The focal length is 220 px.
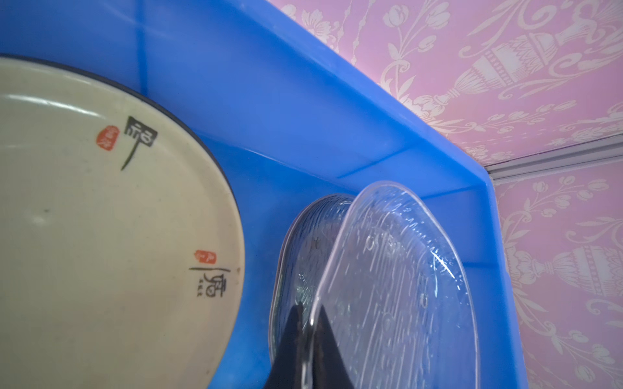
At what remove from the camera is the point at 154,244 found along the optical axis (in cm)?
10.4

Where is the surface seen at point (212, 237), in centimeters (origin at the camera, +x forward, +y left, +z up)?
(11.2, 5.0, -2.2)

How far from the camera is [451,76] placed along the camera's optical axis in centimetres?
29.7

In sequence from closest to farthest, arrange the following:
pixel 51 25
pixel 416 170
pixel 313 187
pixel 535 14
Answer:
pixel 51 25 < pixel 416 170 < pixel 313 187 < pixel 535 14

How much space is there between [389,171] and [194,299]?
15.6cm

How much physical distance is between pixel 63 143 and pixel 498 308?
27.8cm

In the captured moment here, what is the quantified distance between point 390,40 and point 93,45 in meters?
0.270

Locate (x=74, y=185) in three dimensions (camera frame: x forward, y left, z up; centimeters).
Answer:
(9.5, 10.2, 0.2)

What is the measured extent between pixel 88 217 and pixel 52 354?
1.90 inches

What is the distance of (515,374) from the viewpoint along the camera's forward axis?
0.150m

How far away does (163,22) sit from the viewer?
82 millimetres

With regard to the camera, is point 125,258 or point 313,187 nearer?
point 125,258

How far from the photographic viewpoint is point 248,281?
149mm

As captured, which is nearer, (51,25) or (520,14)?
(51,25)

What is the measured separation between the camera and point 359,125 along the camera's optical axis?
0.129 metres

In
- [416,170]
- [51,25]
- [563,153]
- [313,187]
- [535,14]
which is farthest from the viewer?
[563,153]

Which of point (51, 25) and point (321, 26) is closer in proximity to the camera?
point (51, 25)

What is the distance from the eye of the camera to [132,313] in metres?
0.095

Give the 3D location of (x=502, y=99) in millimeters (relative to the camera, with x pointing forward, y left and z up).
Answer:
(331, -293, 129)

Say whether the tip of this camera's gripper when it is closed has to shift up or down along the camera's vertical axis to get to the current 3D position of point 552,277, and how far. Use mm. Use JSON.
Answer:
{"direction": "down", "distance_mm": 111}

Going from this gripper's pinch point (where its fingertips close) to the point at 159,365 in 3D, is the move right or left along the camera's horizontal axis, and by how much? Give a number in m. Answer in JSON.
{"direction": "left", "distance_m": 0.062}

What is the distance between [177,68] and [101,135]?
4.6 cm

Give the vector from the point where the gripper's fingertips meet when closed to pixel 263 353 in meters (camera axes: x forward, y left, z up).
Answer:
(0.052, 0.030, -0.051)

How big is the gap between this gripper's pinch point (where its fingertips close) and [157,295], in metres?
0.069

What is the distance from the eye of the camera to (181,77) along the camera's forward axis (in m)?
0.106

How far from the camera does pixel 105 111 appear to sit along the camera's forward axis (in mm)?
99

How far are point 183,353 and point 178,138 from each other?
0.092 meters
